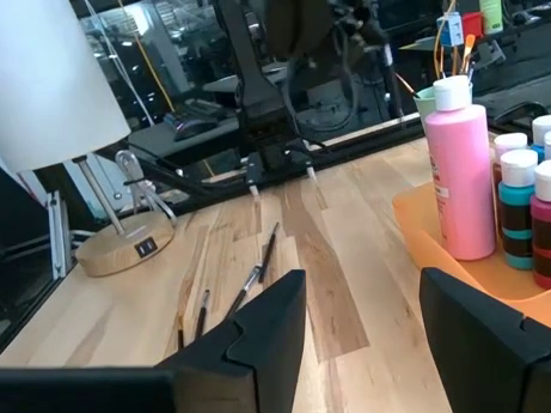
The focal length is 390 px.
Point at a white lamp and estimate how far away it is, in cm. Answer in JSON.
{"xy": [20, 66], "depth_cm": 44.7}
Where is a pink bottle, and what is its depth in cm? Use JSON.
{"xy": [457, 125], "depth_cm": 30.6}
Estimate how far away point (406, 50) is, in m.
2.76
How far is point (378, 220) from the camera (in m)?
0.48
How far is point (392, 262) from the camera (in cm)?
39.7
